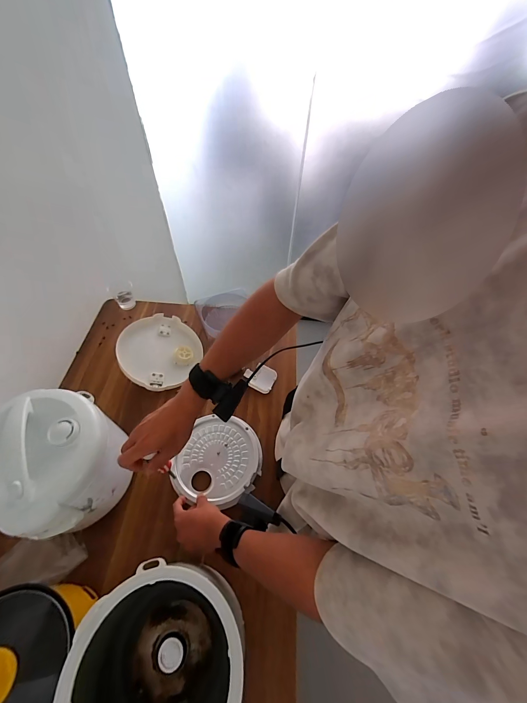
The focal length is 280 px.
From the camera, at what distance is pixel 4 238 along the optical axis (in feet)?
3.758

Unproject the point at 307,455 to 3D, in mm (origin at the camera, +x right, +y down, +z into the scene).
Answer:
(49, 117, 315)

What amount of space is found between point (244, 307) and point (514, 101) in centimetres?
142.0

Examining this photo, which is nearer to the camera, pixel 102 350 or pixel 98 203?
pixel 102 350

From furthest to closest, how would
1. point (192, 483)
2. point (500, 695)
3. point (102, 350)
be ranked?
point (102, 350)
point (192, 483)
point (500, 695)

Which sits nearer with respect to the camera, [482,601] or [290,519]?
[482,601]

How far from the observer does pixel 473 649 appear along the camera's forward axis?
18.0 cm

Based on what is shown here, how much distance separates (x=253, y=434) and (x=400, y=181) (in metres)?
1.289

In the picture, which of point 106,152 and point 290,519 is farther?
point 106,152

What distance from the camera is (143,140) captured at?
3.864 feet

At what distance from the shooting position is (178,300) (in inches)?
69.93

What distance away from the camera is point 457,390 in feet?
0.659

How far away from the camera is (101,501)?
0.490 m

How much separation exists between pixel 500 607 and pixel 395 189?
1494 millimetres

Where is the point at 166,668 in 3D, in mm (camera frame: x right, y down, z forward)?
(-135, 442, 391)

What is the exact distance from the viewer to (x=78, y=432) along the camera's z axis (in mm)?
441

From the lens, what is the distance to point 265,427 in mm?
685

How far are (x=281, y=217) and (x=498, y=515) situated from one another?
1754 mm

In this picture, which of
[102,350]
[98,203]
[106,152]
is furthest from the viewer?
[98,203]

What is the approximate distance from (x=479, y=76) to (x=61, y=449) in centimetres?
157.8

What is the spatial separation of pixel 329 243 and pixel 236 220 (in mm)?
1384

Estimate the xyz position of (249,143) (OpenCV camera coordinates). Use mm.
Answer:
(-62, -932, 1255)

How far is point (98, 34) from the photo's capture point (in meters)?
0.850
